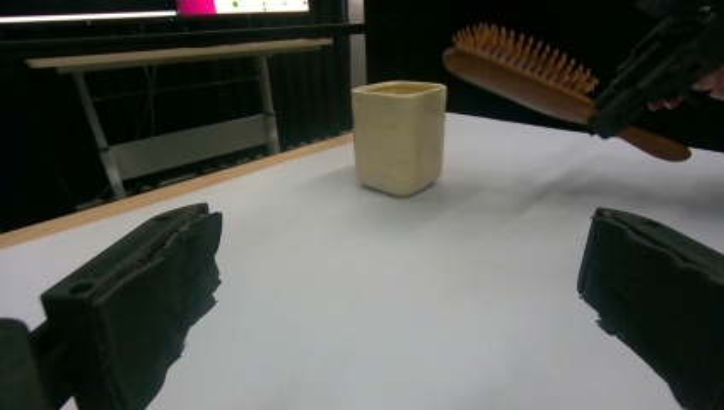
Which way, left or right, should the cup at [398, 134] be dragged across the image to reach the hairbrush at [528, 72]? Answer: right
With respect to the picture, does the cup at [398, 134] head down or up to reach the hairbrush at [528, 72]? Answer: up
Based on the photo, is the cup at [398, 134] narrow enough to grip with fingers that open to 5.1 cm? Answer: No.
